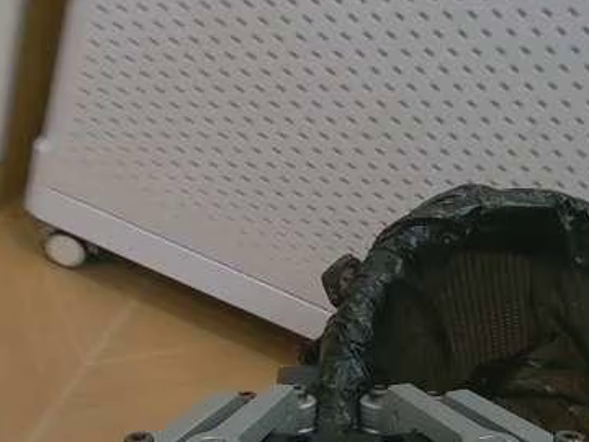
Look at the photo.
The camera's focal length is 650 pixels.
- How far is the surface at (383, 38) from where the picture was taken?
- 53.4 centimetres
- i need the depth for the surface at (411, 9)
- 51.8 centimetres
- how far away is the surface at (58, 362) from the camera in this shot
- 63.8 centimetres
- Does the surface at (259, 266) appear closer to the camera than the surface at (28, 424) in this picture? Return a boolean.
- False
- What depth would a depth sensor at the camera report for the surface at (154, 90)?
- 60.1 centimetres
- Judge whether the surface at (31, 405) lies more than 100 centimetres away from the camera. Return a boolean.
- False
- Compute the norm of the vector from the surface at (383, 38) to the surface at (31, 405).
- 45.1 centimetres
